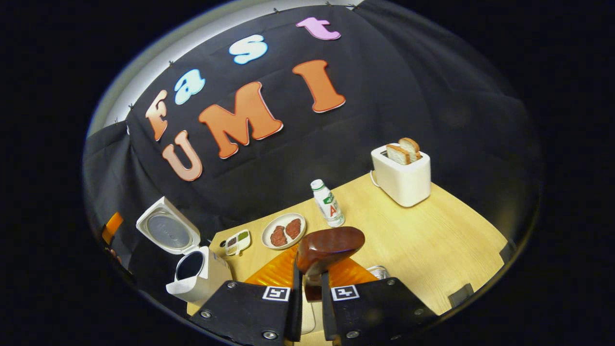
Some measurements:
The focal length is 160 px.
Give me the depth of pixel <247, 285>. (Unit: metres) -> roughly 0.061 m
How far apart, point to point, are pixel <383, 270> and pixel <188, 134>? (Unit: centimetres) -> roughly 102.4 cm
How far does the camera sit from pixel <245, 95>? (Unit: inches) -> roughly 23.7 in
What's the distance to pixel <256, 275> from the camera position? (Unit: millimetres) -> roughly 79 mm
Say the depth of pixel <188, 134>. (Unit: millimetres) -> roughly 622 mm
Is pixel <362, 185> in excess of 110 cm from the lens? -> no
